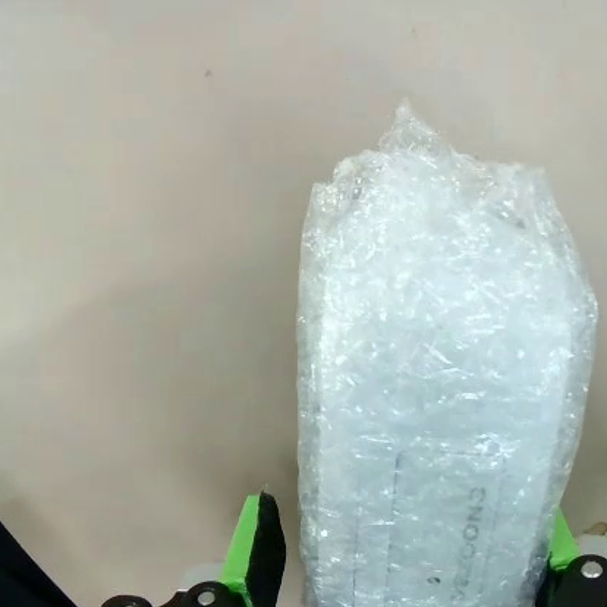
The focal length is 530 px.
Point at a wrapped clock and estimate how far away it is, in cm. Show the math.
Location: (442, 381)
Endpoints: (298, 401), (585, 401)
Span in the image = 585 − 298 = 287 px
Actual span ≈ 5.5 cm
Distance = focal length × actual span / span in the image = 530 × 5.5 / 287 = 10.2 cm
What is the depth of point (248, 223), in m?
0.165
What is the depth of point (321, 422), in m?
0.097
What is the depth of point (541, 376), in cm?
9.2
